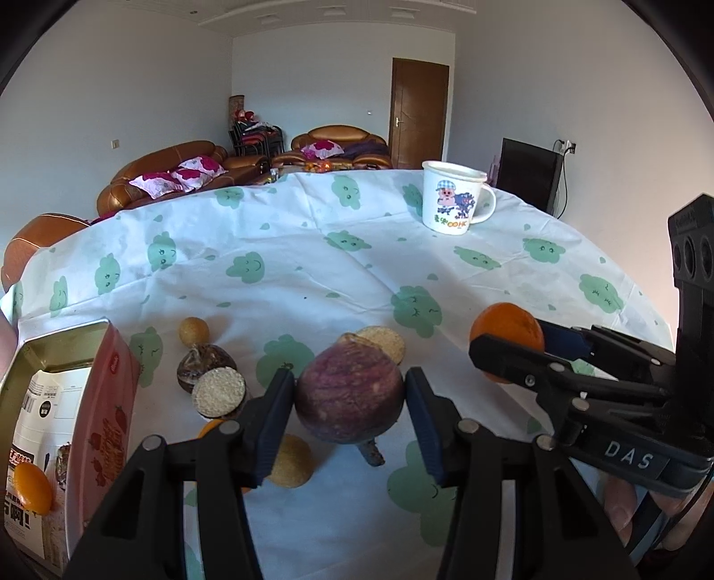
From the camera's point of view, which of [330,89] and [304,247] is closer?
[304,247]

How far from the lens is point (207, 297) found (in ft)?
0.787

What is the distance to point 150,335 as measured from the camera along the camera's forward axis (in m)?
0.194

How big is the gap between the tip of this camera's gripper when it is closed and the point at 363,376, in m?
0.028

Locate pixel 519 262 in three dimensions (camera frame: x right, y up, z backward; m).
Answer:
(0.232, 0.059, -0.319)

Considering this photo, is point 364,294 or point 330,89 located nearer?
point 364,294

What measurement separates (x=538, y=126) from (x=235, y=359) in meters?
2.730

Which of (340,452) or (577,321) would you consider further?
(577,321)

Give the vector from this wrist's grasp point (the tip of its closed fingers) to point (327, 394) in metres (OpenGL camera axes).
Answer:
(-0.008, 0.001, 0.030)

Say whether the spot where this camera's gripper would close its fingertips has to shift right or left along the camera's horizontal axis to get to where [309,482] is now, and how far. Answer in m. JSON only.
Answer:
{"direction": "left", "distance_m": 0.021}

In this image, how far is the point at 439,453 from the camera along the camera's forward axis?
0.069 m

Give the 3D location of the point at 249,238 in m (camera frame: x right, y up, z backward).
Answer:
(-0.134, 0.090, -0.342)

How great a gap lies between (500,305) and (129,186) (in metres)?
2.704

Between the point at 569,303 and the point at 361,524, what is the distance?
12.61 inches

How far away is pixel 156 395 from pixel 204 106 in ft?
13.922

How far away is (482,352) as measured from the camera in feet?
0.398

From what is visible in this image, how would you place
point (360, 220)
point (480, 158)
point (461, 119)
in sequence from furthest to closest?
point (461, 119)
point (480, 158)
point (360, 220)

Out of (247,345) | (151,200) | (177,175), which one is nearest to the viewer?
(247,345)

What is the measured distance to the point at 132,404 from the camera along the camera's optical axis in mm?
141

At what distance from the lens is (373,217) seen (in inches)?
16.05

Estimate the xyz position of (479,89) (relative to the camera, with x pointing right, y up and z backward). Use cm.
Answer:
(165.7, 276.8, -236.9)

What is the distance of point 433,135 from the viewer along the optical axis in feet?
11.844

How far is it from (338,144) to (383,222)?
3605mm

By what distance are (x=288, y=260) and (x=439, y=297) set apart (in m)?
0.168

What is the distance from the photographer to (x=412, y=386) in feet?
0.345

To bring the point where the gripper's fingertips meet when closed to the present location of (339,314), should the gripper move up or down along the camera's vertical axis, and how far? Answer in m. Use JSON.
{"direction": "up", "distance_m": 0.027}

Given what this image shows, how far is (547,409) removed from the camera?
79 mm
